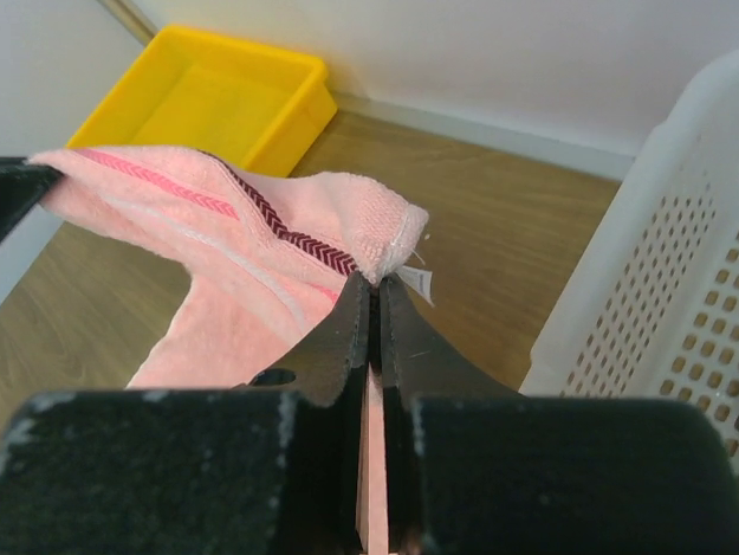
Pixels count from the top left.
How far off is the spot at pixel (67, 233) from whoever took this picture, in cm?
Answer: The camera is 73.4 cm from the spot at pixel (67, 233).
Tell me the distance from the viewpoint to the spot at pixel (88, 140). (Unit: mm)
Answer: That's 656 mm.
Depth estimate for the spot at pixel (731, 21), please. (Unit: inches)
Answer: Maybe 8.5 in.
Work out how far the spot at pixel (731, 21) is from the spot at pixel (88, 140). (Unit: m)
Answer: That's roughly 0.725 m.
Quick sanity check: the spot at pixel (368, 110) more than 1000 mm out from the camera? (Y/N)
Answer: N
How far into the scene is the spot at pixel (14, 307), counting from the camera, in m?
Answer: Its depth is about 0.699 m.
